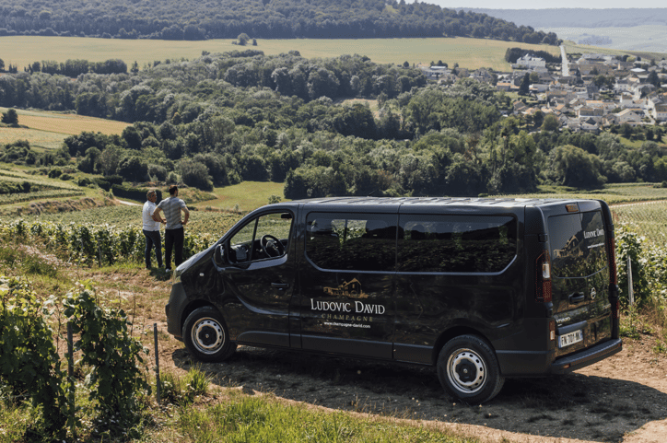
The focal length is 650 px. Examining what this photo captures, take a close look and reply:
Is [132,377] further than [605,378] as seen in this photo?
No

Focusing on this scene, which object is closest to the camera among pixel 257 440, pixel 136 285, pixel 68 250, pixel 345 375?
pixel 257 440

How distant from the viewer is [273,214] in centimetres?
827

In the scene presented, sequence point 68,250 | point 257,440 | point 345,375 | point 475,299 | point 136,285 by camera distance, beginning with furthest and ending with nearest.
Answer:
point 68,250, point 136,285, point 345,375, point 475,299, point 257,440

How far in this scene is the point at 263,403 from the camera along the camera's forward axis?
6.47 meters

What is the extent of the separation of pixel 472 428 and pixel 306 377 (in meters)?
2.48

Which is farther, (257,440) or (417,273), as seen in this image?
(417,273)

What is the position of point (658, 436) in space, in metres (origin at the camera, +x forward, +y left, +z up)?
(6.09, -3.00, -1.98)

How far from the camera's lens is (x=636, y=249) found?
1158 centimetres

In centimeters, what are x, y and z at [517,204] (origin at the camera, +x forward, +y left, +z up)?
(686, -193, 17)

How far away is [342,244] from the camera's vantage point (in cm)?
776

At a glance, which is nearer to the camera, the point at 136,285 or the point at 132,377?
the point at 132,377

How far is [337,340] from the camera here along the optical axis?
25.7 feet

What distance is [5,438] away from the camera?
542 cm

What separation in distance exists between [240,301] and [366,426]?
3099 mm

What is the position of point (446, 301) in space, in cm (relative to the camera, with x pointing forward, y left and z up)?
(710, -122, -87)

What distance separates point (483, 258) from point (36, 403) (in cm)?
444

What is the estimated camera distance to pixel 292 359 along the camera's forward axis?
8.90 m

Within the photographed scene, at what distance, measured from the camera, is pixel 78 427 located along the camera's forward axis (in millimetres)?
5551

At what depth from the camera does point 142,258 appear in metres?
18.3

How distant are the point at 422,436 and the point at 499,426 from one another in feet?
3.81

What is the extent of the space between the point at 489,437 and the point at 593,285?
2.35 metres

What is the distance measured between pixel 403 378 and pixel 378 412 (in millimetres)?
1271
